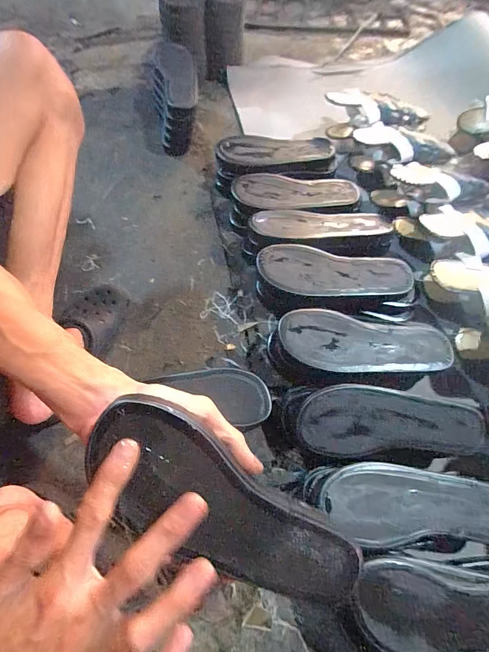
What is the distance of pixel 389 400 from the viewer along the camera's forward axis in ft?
1.56

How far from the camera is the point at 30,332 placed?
28.6 cm

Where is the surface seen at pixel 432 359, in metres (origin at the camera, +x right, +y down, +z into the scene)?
(0.261, 0.048, 0.495)

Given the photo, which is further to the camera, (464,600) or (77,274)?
(77,274)

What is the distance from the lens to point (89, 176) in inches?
29.00

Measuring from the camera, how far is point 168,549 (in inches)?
8.15

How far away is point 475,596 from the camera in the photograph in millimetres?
385

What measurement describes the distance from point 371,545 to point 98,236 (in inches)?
27.18

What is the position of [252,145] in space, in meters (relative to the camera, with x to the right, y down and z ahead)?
(0.012, -0.377, 0.715)

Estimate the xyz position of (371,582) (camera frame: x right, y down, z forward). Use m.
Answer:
(0.141, 0.289, 0.387)

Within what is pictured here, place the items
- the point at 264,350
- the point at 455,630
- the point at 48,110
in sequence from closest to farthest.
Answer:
the point at 455,630, the point at 48,110, the point at 264,350

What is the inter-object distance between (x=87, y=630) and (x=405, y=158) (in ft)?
2.74

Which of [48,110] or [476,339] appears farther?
[476,339]

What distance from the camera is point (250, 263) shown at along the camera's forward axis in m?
0.65

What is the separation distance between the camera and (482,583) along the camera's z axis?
39.4 centimetres

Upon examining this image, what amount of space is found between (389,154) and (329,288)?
39.7cm

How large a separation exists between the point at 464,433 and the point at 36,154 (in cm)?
67.4

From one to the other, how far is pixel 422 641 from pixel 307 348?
342 millimetres

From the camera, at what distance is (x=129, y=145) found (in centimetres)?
78.9

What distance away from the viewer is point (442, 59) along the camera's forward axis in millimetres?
912

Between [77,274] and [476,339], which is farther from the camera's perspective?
[77,274]

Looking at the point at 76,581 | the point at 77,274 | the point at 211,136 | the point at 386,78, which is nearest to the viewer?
the point at 76,581

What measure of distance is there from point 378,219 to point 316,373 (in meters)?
0.31
